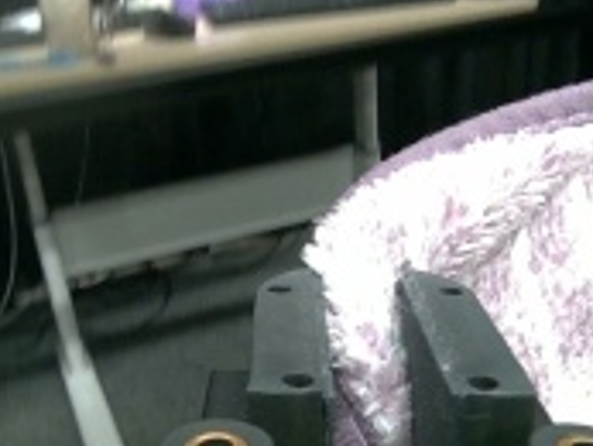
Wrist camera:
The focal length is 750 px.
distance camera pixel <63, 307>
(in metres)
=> 1.532 m or so.
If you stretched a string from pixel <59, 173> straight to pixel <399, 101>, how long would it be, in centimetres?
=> Roughly 96.6 cm.
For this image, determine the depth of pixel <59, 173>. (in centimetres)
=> It's 175.0 cm away.
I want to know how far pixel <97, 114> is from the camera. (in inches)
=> 36.8 in or so.
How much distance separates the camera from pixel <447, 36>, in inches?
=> Depth: 45.2 in.
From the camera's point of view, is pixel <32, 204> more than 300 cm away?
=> no
